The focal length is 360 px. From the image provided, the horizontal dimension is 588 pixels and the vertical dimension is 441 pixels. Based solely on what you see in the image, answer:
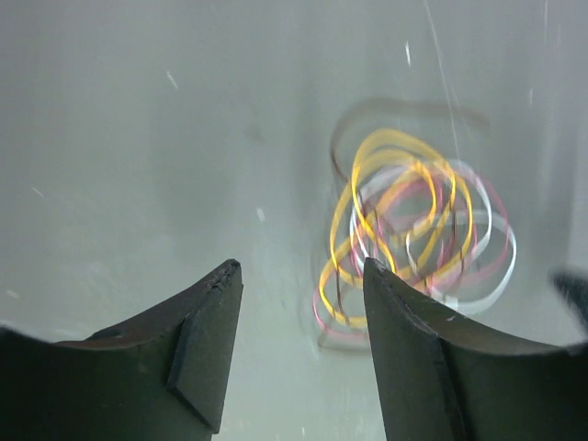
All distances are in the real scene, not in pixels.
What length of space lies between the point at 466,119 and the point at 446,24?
0.072 metres

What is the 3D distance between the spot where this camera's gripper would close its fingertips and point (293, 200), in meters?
0.119

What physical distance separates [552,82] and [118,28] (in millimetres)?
329

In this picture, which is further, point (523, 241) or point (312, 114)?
point (523, 241)

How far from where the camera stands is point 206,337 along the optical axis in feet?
0.312

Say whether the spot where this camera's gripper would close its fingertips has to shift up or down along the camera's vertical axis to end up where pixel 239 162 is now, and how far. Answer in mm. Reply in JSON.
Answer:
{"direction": "up", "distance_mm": 60}

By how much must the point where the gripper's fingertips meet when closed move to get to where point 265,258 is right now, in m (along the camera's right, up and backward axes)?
(-0.026, -0.009, -0.117)

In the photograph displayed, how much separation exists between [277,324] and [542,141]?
0.875 ft

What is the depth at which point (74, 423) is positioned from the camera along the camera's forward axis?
4.7 cm

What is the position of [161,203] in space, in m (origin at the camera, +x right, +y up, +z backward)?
(-0.094, 0.012, -0.244)

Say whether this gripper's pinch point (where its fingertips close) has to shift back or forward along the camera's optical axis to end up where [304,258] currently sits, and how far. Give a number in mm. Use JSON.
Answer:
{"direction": "forward", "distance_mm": 123}

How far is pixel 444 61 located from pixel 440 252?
5.88 inches

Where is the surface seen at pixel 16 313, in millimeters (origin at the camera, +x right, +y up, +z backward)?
(-188, -62, -236)

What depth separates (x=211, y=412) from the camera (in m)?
0.101

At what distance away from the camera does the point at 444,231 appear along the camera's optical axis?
293mm

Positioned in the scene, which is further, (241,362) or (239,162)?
(241,362)

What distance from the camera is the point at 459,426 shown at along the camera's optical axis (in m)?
0.062

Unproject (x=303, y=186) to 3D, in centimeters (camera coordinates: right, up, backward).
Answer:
(0.4, 2.6, -26.3)

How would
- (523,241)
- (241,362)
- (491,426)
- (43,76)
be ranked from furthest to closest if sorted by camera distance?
1. (523,241)
2. (241,362)
3. (43,76)
4. (491,426)

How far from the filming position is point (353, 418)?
1.002ft

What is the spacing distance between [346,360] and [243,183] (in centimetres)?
16.7

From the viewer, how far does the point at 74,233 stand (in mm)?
236

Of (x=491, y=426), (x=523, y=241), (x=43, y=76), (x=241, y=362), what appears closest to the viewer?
(x=491, y=426)

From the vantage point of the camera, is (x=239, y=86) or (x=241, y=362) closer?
(x=239, y=86)

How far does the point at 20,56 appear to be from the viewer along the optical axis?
21.4 cm

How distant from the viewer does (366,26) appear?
0.831 ft

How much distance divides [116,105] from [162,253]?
101 mm
